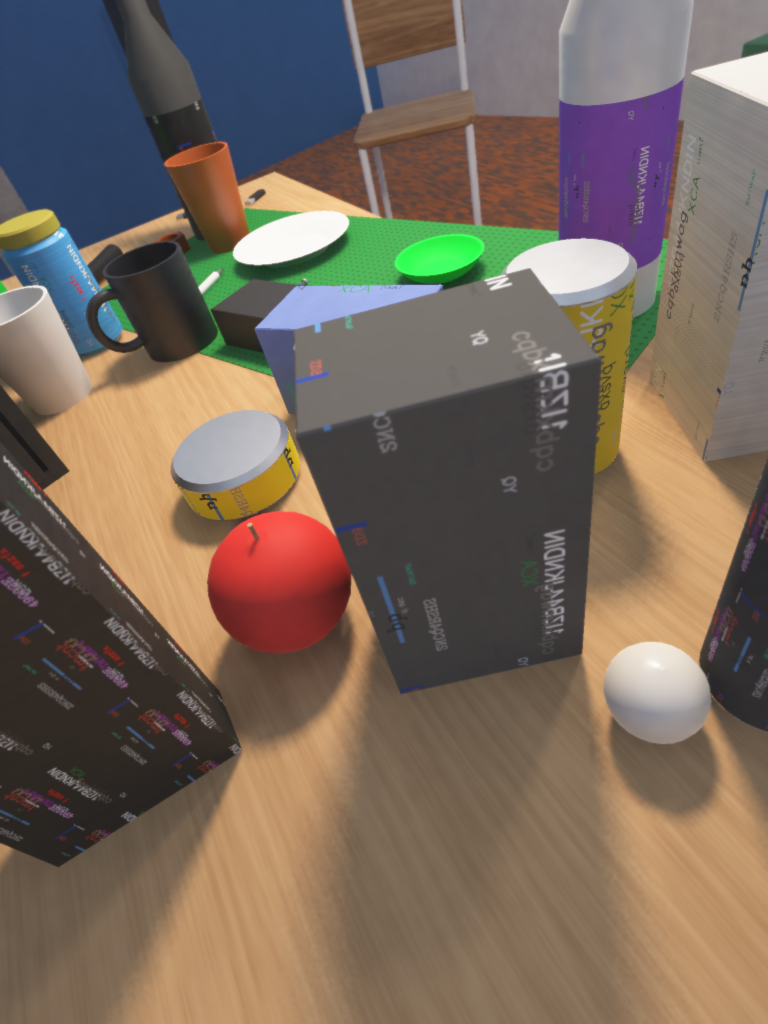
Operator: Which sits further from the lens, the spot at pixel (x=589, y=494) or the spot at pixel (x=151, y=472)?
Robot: spot at pixel (x=151, y=472)
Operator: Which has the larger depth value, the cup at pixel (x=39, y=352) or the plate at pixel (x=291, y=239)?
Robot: plate
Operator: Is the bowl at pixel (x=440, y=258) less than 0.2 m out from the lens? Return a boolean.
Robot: False
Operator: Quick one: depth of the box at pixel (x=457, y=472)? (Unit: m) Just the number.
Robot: 0.185
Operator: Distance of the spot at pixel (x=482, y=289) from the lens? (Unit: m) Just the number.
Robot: 0.203
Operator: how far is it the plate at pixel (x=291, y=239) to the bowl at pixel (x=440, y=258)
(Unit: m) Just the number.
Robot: 0.234
